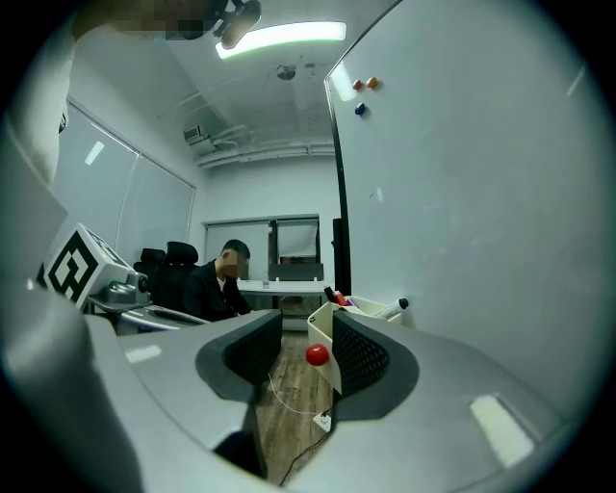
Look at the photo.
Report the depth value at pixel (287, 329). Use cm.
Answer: 209.5 centimeters.
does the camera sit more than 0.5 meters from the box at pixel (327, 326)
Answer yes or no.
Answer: No.
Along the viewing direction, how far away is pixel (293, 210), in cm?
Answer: 227.7 centimeters.
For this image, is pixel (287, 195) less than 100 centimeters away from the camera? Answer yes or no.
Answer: No.
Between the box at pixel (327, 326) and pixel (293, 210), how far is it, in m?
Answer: 2.162 meters.
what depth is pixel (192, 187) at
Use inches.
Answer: 82.5 inches.
